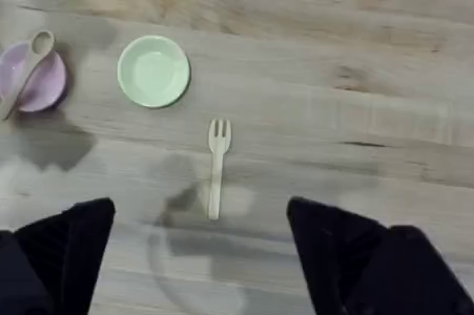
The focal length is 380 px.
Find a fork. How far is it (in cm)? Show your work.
Pixel: (220, 126)
Edge pixels: (219, 119), (219, 214)
Apparent span = 214 - 119 = 95 px
True span ≈ 10.8 cm
Depth = focal length × true span / apparent span = 380 × 10.8 / 95 = 43.2 cm
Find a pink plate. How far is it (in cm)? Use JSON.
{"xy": [44, 87], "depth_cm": 42.9}
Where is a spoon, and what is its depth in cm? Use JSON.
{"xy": [42, 42], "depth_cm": 42.4}
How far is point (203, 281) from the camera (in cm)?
43.5
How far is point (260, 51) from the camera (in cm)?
43.2
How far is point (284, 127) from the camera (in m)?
0.432
